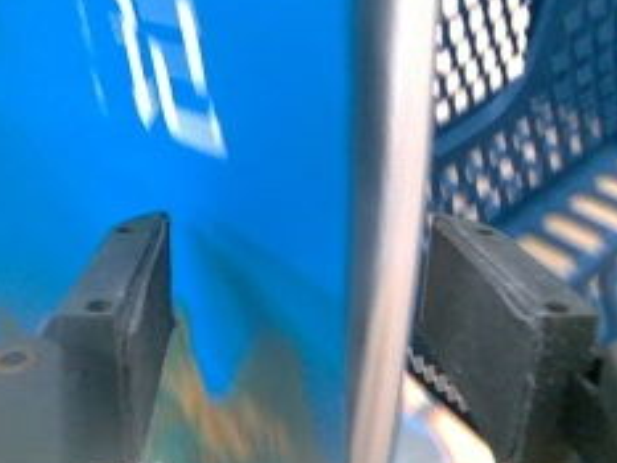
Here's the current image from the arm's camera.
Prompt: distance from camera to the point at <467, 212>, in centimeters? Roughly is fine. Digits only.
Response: 31

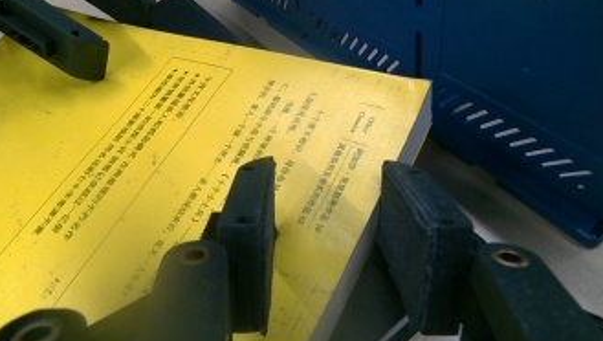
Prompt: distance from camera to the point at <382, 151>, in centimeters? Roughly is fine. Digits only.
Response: 10

